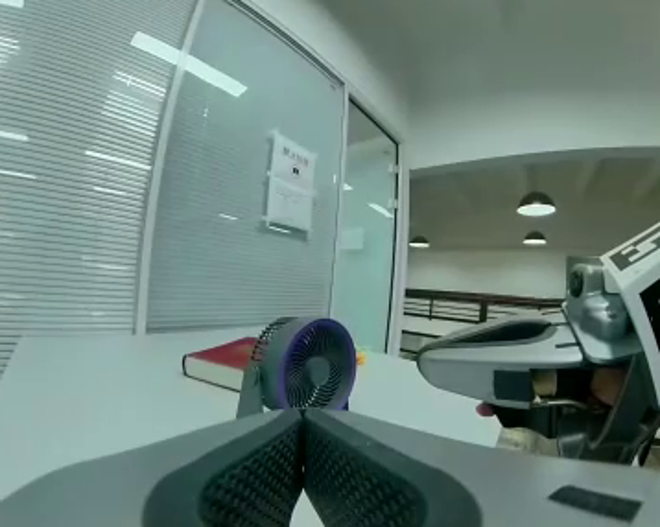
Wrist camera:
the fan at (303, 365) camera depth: 1.2 feet
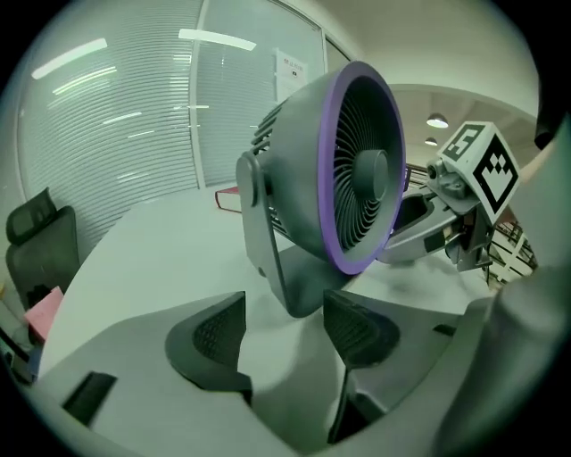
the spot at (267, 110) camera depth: 2.4 feet
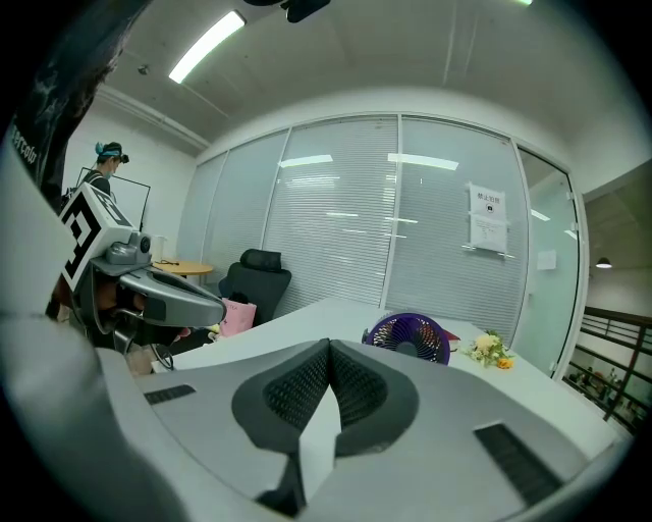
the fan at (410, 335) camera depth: 0.8 feet
